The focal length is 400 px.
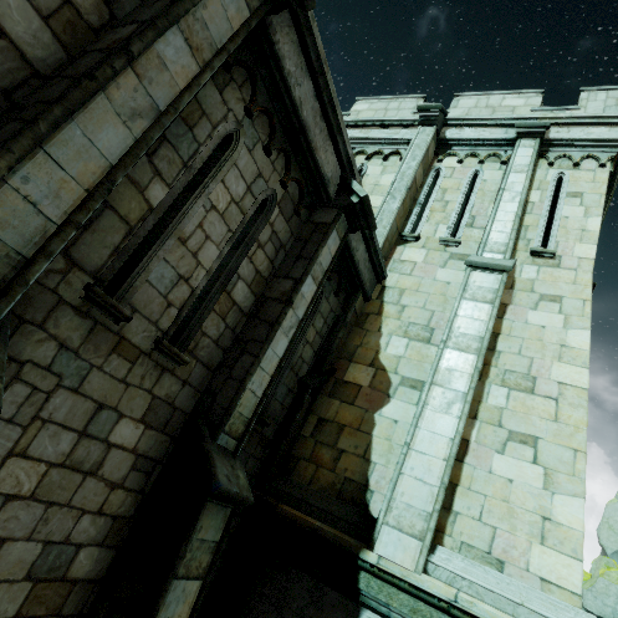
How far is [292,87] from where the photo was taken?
5.07 m

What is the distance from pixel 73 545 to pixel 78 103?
12.5 feet

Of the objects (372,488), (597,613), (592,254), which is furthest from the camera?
(597,613)

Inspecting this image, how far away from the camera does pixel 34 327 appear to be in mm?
3334

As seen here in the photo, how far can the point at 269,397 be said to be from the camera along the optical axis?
6.49m

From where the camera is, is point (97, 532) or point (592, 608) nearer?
point (97, 532)

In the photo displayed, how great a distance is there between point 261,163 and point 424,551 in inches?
216

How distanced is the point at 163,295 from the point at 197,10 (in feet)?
8.48

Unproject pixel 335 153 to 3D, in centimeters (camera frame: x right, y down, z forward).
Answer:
(43, -243, 629)

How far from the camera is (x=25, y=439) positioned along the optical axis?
3377mm

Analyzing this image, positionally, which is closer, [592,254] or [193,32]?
[193,32]

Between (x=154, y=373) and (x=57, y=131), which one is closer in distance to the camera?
(x=57, y=131)

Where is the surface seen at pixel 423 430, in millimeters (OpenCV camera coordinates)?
(1806, 1911, 6061)

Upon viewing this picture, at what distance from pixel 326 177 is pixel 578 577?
6461mm

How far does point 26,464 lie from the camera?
11.2ft

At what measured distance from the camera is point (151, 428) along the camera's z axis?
4478mm

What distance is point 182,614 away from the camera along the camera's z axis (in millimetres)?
4193

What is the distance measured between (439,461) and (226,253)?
425cm

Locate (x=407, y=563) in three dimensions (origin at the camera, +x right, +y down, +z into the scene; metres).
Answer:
(1.30, 3.35, 5.07)

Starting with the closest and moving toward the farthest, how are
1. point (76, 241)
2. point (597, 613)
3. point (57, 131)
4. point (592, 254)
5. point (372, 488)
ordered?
point (57, 131) < point (76, 241) < point (372, 488) < point (592, 254) < point (597, 613)

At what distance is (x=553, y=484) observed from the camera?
5.47 metres

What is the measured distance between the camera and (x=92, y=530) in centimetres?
401

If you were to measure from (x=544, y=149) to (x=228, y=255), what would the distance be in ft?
28.2
